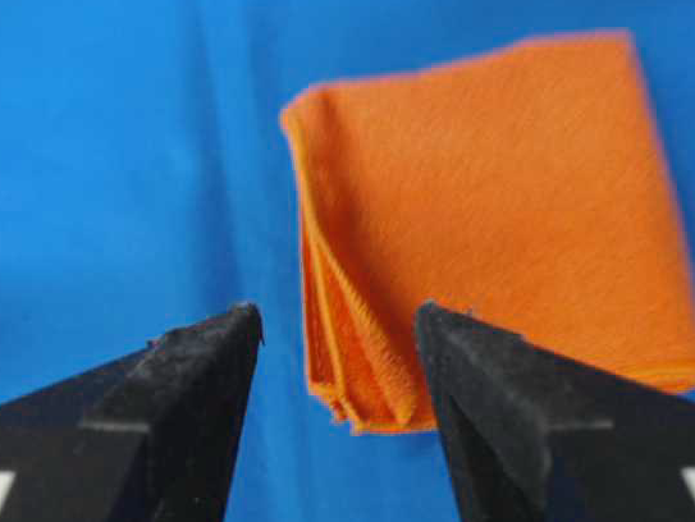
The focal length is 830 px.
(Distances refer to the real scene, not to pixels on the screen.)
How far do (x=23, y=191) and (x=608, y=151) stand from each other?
0.249 meters

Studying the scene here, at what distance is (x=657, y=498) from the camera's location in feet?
0.253

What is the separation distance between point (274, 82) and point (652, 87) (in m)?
0.158

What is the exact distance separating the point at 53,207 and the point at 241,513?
0.518 ft

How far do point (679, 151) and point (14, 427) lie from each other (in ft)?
0.996

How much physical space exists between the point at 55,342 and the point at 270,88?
0.142 meters

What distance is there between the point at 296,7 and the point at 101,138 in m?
0.106

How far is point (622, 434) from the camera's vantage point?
0.084 metres

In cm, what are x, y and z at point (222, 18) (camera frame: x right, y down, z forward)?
(-5.8, -11.2, 38.5)

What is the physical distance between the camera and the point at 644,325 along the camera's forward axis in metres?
0.302

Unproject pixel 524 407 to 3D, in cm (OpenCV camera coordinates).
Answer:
(2.0, 1.6, 9.4)

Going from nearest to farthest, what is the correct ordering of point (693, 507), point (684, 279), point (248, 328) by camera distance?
point (693, 507), point (248, 328), point (684, 279)

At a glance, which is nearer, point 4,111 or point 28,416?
point 28,416

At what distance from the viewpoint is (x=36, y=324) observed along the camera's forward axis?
0.342 m

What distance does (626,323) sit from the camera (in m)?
0.303

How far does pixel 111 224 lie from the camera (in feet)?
1.163

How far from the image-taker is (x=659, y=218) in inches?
12.47

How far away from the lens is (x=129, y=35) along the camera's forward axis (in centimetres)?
38.9

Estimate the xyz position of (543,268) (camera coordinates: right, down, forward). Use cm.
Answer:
(7.4, 0.3, 31.8)

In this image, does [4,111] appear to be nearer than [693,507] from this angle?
No

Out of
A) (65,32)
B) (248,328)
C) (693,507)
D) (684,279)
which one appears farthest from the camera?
(65,32)

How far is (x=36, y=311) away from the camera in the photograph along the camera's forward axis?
0.344 m

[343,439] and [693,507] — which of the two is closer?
[693,507]
